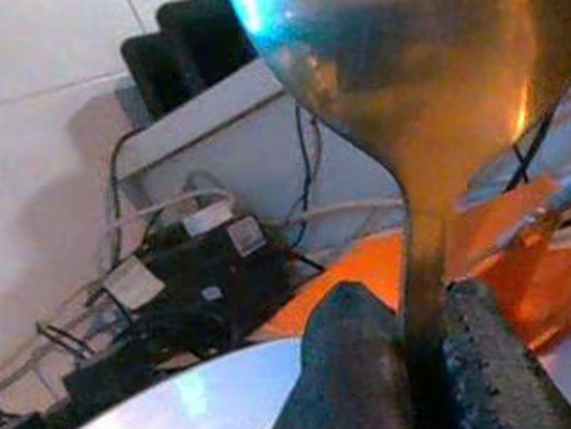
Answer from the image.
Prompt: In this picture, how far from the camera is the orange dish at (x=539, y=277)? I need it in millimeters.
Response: 427 mm.

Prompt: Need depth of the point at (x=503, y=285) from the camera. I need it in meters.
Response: 0.392 m.

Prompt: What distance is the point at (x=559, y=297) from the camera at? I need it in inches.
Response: 16.1 in.

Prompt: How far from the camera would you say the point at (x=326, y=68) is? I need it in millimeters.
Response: 102 mm.

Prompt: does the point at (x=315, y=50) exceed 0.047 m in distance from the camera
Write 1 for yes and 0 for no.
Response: 1

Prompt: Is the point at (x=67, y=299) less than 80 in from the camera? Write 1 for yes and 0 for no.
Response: 1

